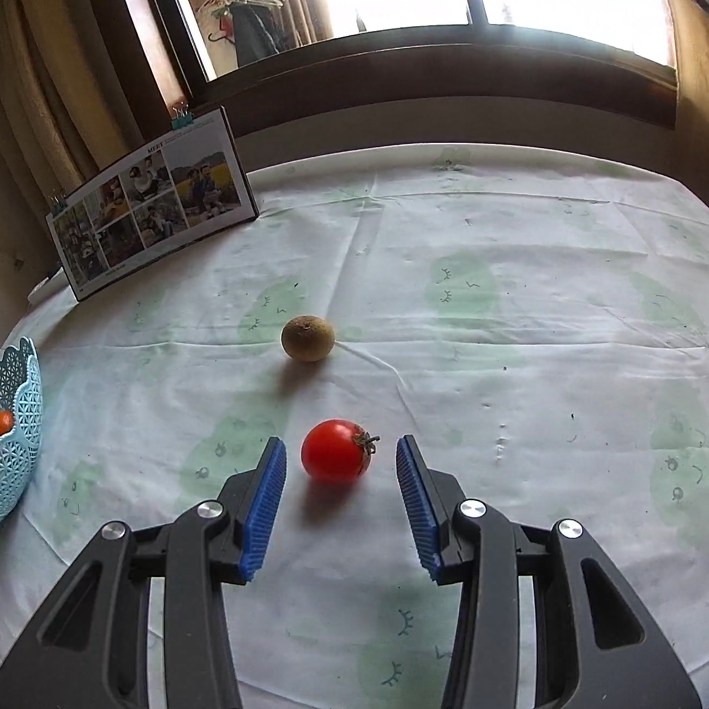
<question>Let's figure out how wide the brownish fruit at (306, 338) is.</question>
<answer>Around 2.8 centimetres</answer>
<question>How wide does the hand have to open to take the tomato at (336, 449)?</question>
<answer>Around 2.7 centimetres</answer>
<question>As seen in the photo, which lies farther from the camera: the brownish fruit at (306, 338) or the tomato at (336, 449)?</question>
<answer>The brownish fruit</answer>
